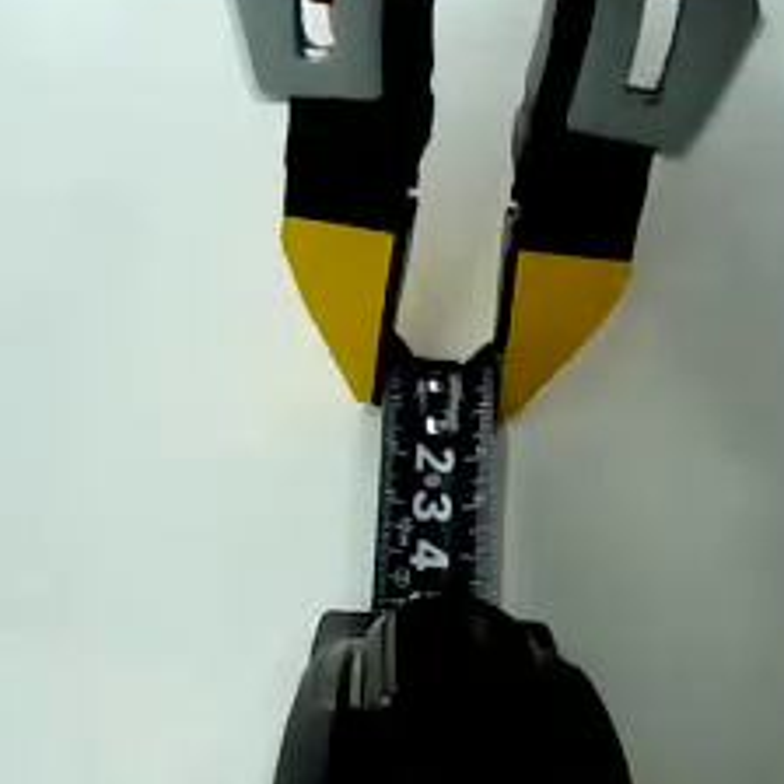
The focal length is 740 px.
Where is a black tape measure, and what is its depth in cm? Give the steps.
Position in the image: (439, 404)
Opposite edges: (383, 475), (498, 479)
Size in pixels = √((498 − 383)² + (479 − 475)²) = 115 px
Physical size ≈ 2.4 cm
Distance = focal length × physical size / size in pixels = 740 × 2.4 / 115 = 15.4 cm
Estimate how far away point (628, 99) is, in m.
0.110
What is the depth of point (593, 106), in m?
0.111
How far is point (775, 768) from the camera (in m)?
0.148
